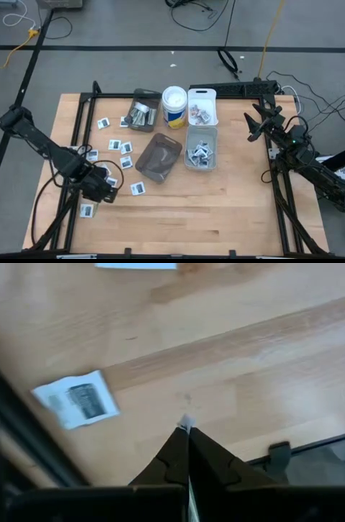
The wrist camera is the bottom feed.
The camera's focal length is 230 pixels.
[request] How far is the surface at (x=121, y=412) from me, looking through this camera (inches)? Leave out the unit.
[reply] 8.5
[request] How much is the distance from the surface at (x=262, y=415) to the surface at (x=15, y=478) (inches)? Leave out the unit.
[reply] 10.5
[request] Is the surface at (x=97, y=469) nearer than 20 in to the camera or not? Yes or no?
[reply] yes
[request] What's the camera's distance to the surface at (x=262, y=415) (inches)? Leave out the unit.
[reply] 10.0
